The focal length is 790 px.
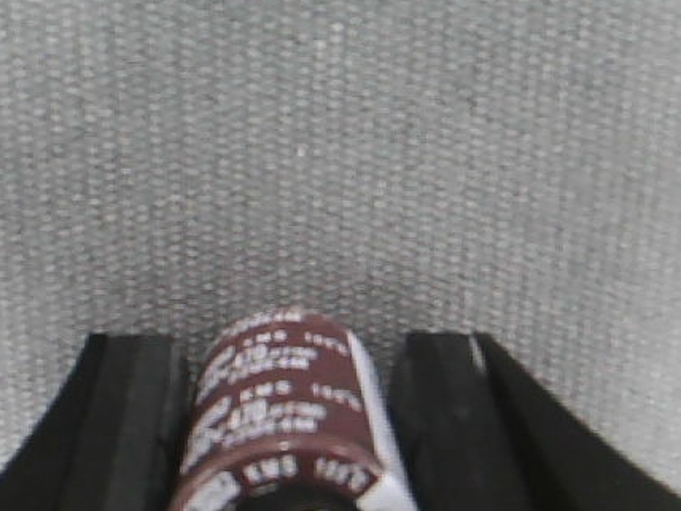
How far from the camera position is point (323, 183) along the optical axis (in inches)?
4.71

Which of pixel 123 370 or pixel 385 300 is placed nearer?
pixel 123 370

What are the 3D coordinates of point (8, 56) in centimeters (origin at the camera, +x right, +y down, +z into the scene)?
(-4.7, -2.8, 10.7)

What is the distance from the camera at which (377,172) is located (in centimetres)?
12.0

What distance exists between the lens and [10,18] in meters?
0.105

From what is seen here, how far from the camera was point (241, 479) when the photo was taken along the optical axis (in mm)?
82

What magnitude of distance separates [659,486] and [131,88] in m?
0.083

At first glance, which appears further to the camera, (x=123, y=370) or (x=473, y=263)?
(x=473, y=263)

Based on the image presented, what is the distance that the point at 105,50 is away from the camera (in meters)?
0.109

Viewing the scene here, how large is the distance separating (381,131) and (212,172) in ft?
0.086

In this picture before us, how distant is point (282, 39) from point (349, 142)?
0.018 m

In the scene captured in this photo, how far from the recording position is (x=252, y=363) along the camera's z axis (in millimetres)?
98

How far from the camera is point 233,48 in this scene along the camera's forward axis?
112 mm

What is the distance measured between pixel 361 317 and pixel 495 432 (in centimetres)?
3.8

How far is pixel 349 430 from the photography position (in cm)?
8.6

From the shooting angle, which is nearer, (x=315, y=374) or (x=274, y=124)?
(x=315, y=374)

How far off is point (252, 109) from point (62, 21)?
0.030m

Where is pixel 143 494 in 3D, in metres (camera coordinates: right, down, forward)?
(-0.020, 0.024, 0.080)

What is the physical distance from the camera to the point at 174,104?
113 millimetres

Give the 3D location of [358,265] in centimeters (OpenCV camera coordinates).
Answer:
(0.3, 0.1, 12.4)
